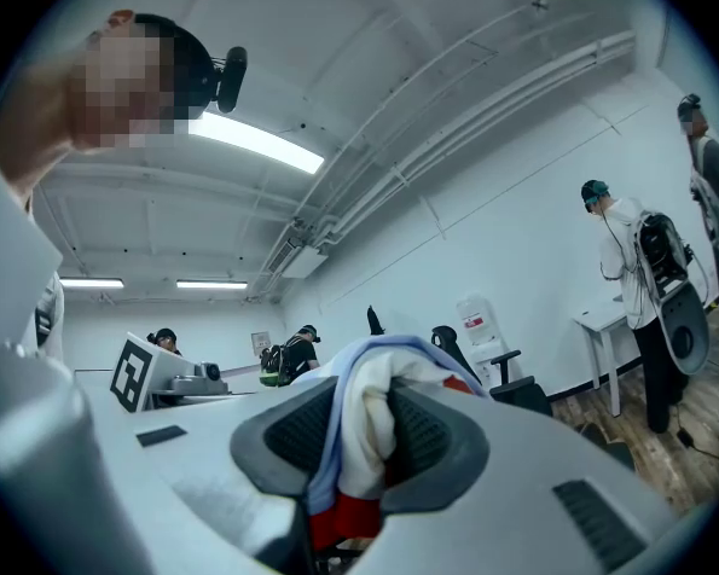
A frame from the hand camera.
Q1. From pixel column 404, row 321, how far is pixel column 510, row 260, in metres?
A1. 1.301 metres.

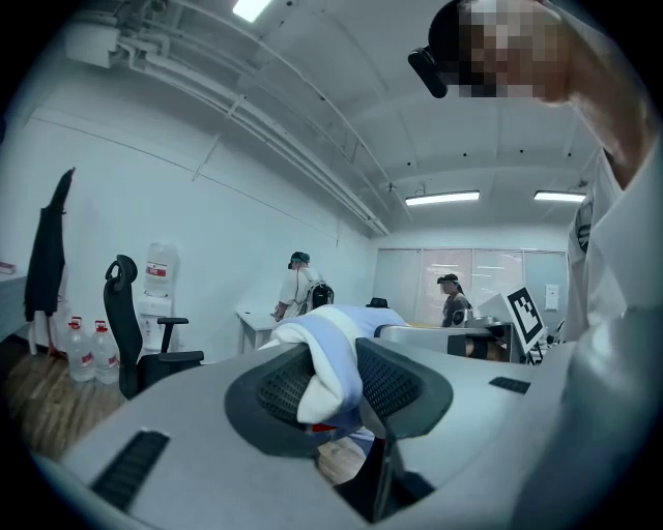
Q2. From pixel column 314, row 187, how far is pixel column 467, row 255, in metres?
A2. 3.020 metres.

